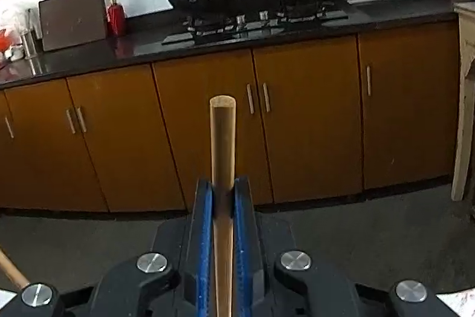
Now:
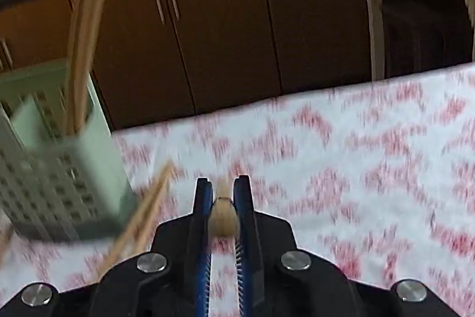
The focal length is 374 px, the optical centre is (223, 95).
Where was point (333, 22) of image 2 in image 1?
[423, 124]
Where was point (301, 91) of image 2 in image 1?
[383, 194]
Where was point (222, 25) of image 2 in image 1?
[312, 122]
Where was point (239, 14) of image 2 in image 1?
[330, 111]
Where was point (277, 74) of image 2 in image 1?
[360, 173]
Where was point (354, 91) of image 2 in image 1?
out of view
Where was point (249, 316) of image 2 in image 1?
on the gripper
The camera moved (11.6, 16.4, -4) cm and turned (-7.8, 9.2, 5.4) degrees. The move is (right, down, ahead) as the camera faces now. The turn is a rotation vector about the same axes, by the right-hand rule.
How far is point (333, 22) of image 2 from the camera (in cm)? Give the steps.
Same point in image 1: (423, 124)
Lens distortion: too large to triangulate
Depth ~ 148.2 cm
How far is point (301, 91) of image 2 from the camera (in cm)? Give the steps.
Same point in image 1: (383, 194)
Lens distortion: too large to triangulate
Depth ~ 163.7 cm
